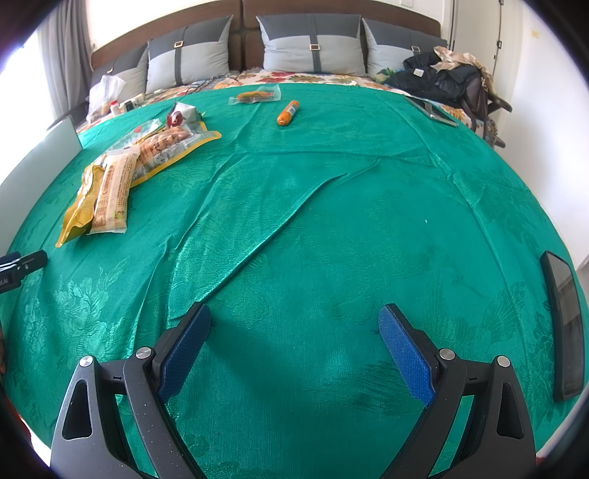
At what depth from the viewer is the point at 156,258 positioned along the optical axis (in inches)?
5.53

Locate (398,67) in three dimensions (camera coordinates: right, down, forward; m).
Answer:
(0.585, -0.971, 0.858)

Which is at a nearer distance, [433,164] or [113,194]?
[113,194]

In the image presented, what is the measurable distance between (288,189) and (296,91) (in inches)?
13.56

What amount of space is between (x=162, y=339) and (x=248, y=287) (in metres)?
0.061

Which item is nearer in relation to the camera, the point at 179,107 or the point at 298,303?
the point at 298,303

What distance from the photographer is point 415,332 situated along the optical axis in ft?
0.263

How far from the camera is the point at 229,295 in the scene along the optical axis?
0.408ft

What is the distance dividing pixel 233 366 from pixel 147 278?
0.275ft

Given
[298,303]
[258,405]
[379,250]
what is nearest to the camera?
[258,405]

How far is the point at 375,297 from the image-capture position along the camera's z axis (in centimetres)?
12.2

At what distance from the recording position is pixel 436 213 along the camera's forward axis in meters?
0.165

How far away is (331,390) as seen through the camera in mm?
92

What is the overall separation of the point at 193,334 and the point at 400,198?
0.181m

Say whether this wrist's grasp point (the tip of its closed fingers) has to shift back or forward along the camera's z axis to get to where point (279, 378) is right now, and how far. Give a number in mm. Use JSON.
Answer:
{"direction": "back", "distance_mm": 33}

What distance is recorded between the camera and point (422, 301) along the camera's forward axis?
118 mm

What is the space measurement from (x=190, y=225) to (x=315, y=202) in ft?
0.319

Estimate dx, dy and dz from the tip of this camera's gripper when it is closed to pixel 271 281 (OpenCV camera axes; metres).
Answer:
(-0.013, -0.015, 0.001)

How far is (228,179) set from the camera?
0.194 m

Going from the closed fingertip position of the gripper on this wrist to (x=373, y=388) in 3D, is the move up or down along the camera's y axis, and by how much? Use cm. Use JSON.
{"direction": "down", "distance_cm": 3.5}

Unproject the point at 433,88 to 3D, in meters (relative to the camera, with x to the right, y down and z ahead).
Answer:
(0.702, -0.768, 0.755)

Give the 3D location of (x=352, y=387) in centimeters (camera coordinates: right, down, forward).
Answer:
(3.0, 7.0, 9.2)

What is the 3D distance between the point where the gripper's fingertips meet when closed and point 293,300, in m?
0.009

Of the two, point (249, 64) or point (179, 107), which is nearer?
point (179, 107)

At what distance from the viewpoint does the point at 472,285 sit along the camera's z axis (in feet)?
0.399

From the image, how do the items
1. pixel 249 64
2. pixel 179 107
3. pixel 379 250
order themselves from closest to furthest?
pixel 379 250 → pixel 179 107 → pixel 249 64

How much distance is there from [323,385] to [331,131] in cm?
26.9
